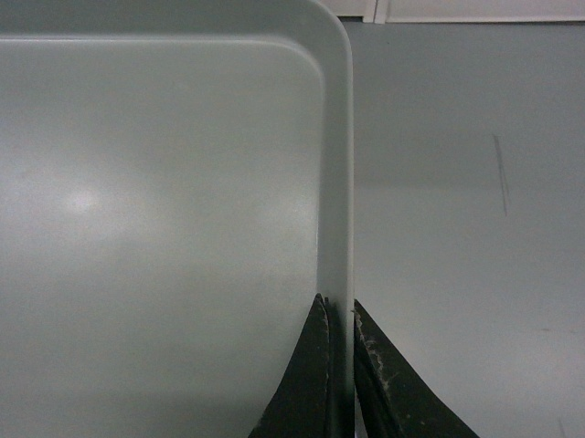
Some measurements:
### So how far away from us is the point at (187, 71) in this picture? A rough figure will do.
13 cm

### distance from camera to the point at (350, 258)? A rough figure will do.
9 cm

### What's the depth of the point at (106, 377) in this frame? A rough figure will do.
10 cm

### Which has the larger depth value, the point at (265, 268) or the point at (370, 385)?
the point at (265, 268)

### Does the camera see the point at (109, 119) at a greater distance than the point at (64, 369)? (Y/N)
Y

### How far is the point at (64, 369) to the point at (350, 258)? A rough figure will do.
8 cm

